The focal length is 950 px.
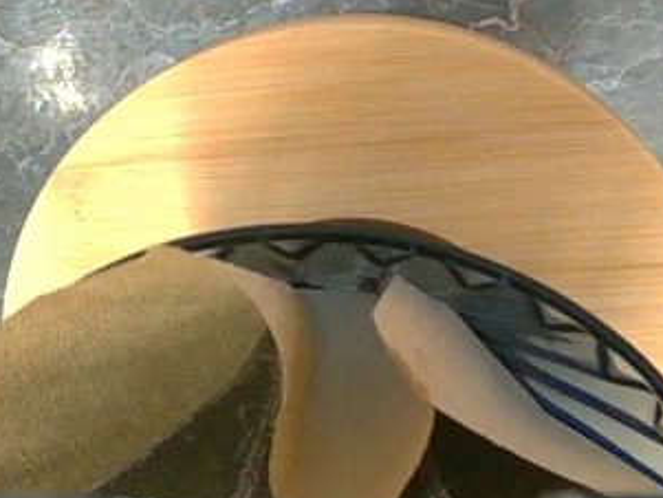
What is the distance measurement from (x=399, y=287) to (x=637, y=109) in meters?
0.184

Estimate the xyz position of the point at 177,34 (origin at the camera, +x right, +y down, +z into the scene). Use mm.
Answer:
(-46, -64, 282)

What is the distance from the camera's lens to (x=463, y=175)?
0.142m

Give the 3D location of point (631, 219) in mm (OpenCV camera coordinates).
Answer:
(45, -5, 142)

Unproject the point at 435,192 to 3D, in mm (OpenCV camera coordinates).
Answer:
(16, -9, 143)

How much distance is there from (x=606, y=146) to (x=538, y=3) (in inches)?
5.54

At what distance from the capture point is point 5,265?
0.316 metres

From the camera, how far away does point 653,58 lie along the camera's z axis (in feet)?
0.887

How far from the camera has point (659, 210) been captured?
0.463 ft

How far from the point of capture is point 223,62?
5.67 inches

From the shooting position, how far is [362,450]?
9.4cm

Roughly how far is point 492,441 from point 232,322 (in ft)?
0.107

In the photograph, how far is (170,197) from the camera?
0.485ft

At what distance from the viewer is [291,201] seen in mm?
145

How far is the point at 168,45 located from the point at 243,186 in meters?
0.151

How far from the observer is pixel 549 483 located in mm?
80
